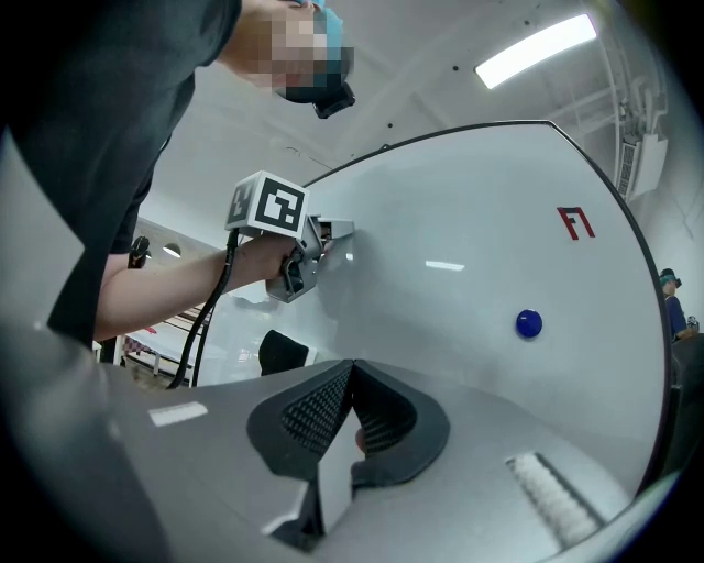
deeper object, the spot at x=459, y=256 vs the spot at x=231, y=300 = The spot at x=231, y=300.
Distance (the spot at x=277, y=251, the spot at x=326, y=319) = 13.0 cm.
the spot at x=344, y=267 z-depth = 28.7 cm.
